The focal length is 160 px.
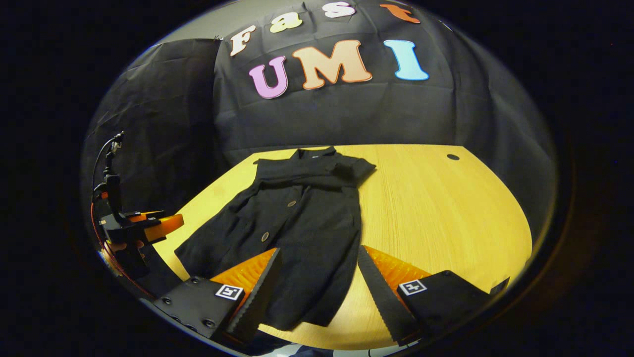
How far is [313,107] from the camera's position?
738 mm

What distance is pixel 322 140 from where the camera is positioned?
83.6 cm

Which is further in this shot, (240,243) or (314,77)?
(314,77)

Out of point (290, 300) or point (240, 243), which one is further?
point (240, 243)

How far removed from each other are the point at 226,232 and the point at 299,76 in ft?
2.832

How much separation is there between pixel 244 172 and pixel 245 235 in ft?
1.306

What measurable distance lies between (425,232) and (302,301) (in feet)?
0.770

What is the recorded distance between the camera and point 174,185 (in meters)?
0.728

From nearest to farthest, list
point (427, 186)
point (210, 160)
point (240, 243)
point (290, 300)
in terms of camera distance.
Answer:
point (290, 300) → point (240, 243) → point (427, 186) → point (210, 160)

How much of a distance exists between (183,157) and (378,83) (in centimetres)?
118.6

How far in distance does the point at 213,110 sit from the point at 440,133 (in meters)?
1.416

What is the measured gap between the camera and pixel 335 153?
22.24 inches

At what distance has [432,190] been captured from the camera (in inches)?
12.62

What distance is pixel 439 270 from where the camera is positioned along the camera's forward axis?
16.0cm

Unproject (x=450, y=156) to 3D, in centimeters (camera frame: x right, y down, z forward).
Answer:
(52.4, -16.1, 44.4)

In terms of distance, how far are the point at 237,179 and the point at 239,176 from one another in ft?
0.066

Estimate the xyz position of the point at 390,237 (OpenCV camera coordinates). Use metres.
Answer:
(0.128, 0.082, 0.244)

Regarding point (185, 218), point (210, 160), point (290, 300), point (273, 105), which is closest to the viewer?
point (290, 300)

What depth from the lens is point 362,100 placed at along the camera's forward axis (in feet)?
2.054

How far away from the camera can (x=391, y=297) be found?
0.216 feet

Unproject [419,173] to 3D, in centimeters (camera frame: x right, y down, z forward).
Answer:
(30.7, -6.8, 39.9)

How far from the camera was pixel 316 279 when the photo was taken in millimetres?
199

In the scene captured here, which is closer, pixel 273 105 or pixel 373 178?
pixel 373 178
